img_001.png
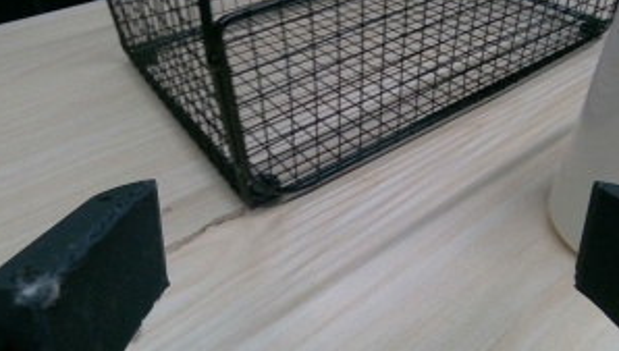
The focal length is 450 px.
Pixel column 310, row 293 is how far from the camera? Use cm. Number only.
18.5
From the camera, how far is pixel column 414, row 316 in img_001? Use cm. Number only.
17.4
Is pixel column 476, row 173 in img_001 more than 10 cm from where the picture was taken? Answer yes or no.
Yes
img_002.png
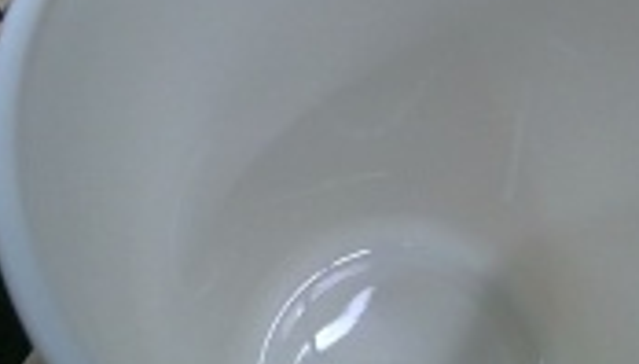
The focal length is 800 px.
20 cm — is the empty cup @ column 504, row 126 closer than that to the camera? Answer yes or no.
Yes
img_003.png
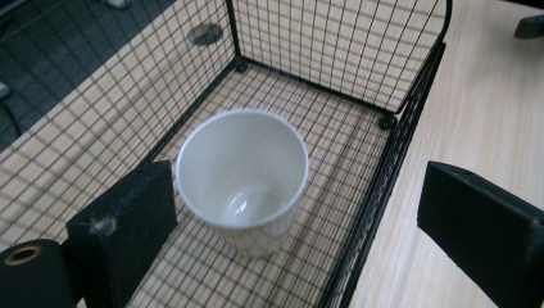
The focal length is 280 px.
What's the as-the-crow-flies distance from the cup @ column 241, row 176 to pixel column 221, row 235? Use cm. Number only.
8.3
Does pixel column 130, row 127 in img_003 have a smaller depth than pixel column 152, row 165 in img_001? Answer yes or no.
No
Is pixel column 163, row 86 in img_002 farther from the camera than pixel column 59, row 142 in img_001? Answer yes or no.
No
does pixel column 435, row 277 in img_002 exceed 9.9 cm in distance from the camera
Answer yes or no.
Yes
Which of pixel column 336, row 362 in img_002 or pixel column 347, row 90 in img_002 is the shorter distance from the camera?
pixel column 347, row 90 in img_002
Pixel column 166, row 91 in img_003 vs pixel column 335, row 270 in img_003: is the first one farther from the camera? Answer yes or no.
Yes
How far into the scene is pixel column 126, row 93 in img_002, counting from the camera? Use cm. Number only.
6.8
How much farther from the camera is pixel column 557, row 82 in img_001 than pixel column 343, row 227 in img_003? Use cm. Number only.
5.6
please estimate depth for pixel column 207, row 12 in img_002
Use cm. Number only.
8.4
